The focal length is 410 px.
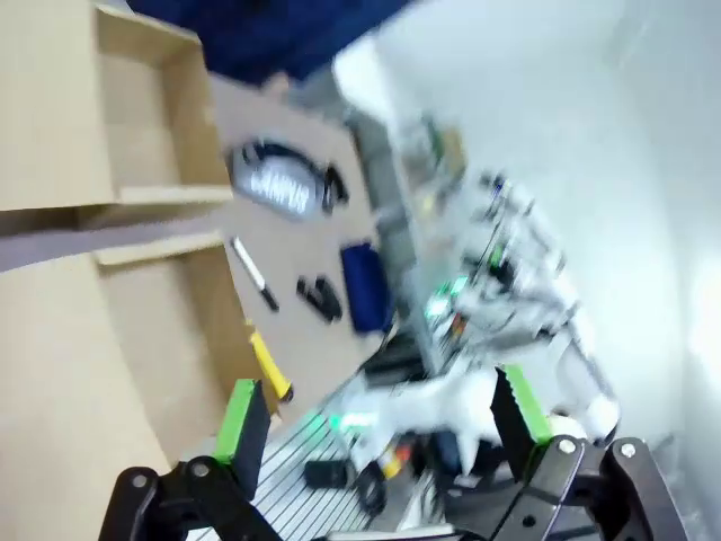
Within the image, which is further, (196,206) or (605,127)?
(605,127)

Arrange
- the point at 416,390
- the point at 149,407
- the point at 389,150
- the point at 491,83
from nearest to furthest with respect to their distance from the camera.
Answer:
the point at 149,407
the point at 416,390
the point at 389,150
the point at 491,83

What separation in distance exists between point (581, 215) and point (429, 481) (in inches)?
100.05

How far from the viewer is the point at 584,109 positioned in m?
2.846

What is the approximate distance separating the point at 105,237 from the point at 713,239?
9.543ft

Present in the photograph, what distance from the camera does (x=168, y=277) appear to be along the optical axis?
1.502ft

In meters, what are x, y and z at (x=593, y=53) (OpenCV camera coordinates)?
(2.043, -1.959, 2.798)

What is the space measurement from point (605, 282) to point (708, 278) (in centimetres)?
89.6

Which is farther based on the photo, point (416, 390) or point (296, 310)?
point (416, 390)

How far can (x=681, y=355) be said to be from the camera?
8.253ft

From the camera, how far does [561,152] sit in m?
2.931

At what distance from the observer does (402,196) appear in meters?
1.876

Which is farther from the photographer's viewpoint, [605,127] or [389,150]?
[605,127]

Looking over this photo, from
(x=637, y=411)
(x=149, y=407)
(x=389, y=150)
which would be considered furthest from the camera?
(x=637, y=411)

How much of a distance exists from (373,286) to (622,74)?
334.0 centimetres

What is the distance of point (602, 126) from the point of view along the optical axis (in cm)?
279.1

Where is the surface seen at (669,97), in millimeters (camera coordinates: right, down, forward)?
(2124, -1230, 2029)

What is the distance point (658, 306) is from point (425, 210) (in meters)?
2.206

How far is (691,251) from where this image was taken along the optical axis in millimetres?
2223

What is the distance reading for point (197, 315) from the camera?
0.488 meters

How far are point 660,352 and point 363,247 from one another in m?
3.005

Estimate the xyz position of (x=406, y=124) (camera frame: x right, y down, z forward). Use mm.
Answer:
(241, -805, 2055)

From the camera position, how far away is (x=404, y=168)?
1.924m
